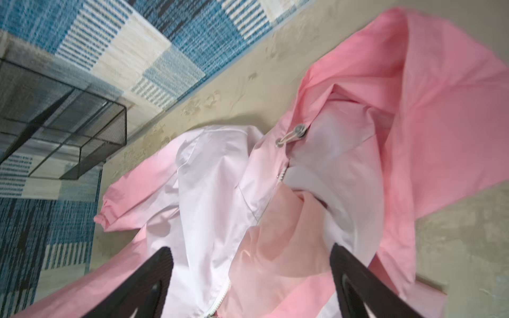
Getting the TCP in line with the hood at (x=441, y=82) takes 20.4 centimetres right and 6.8 centimetres up.
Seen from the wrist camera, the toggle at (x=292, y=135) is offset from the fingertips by 5.5 centimetres right.
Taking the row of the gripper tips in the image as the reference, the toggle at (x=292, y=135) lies above it.
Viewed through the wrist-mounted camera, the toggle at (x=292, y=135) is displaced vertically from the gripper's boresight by 0.6 centimetres up.
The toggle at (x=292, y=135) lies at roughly 23.4 centimetres from the camera.
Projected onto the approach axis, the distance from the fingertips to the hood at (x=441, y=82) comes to 14.0 centimetres.
